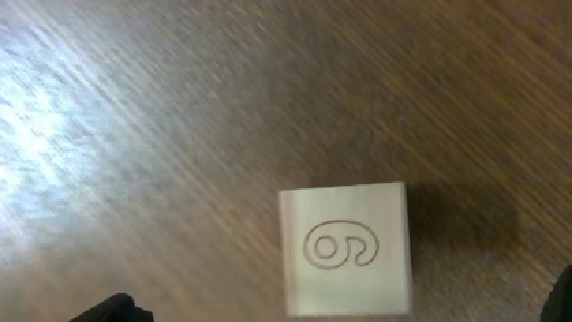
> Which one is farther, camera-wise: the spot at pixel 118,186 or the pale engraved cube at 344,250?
The spot at pixel 118,186 sits farther back.
